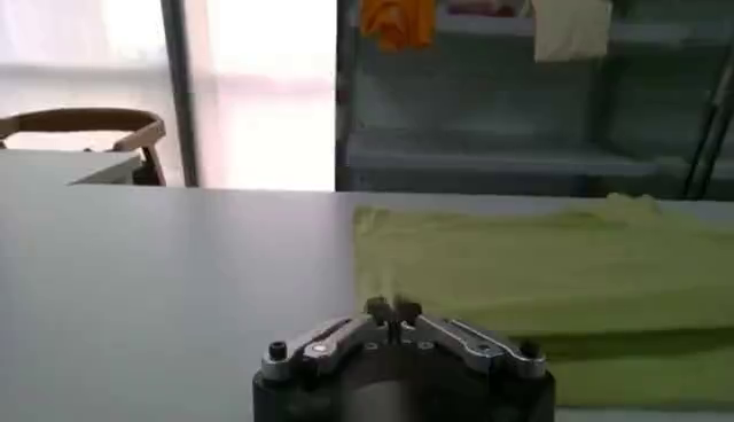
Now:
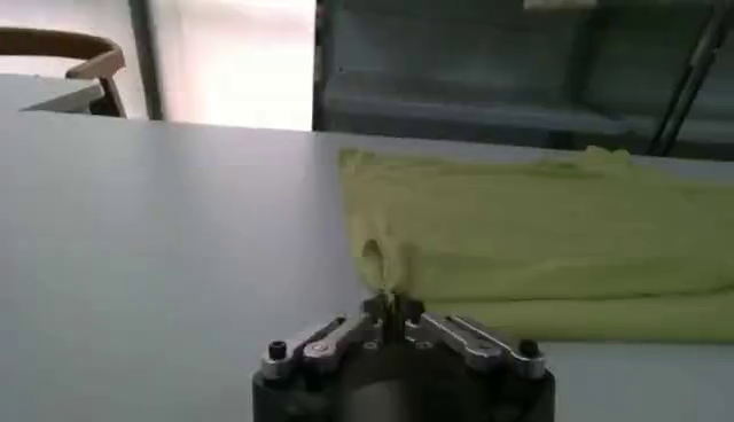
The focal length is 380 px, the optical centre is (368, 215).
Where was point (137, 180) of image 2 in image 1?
[166, 244]
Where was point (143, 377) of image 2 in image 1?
out of view
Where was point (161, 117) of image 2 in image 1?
[195, 179]
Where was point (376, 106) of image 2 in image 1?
[397, 160]
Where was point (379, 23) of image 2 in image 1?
[397, 83]
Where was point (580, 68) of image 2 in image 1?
[600, 113]
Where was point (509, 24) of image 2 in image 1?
[524, 77]
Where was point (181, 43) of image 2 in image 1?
[216, 111]
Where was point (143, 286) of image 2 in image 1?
[165, 350]
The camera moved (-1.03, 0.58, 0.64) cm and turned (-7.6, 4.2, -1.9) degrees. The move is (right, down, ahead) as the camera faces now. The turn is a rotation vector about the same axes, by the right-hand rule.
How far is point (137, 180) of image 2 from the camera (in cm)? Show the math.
Match in image 1: (166, 244)
Lens distortion: small
Corrected for the turn = (166, 244) rotated by (7.6, -4.2, 1.9) degrees = (129, 186)
Parallax in x = 129 - 137 = -8 px, too small to triangulate
Depth by eye: about 33.0 cm
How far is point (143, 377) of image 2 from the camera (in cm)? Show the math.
Match in image 1: out of view, so can't triangulate
Depth by eye: about 17.0 cm
